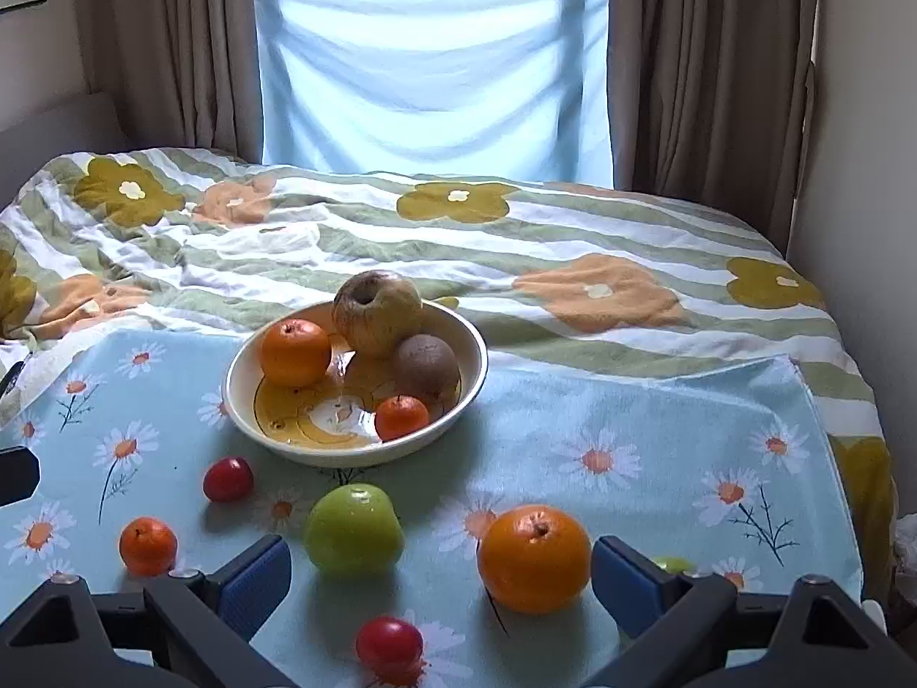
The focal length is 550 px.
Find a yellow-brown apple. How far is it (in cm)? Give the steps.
Location: (378, 313)
Edge pixels: (344, 338), (410, 282)
Size in pixels = sqrt((410 - 344)^2 + (338 - 282)^2) = 87 px
Real size: about 6.7 cm
Depth = focal length * real size / size in pixels = 550 * 6.7 / 87 = 42.4 cm
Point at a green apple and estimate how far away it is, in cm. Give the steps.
Location: (354, 530)
Edge pixels: (347, 484), (357, 578)
Size in pixels = sqrt((357 - 347)^2 + (578 - 484)^2) = 95 px
Real size: about 5.1 cm
Depth = focal length * real size / size in pixels = 550 * 5.1 / 95 = 29.5 cm
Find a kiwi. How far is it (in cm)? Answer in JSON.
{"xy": [428, 365], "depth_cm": 38.5}
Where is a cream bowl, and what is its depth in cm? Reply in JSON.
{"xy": [475, 374], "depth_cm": 39.1}
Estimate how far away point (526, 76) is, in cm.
135.3
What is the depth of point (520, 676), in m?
0.25
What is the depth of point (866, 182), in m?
0.80
